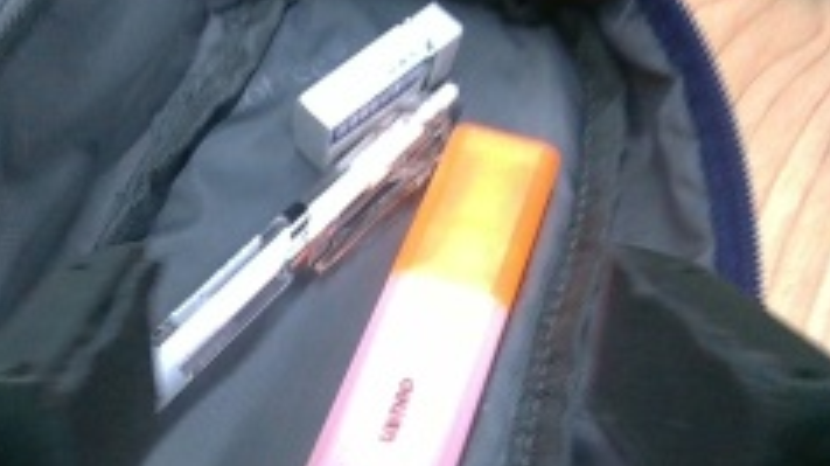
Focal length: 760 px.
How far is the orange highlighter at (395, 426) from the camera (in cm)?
13.3
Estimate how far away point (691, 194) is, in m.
0.154
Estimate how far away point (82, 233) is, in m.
0.160
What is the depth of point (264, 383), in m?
0.150
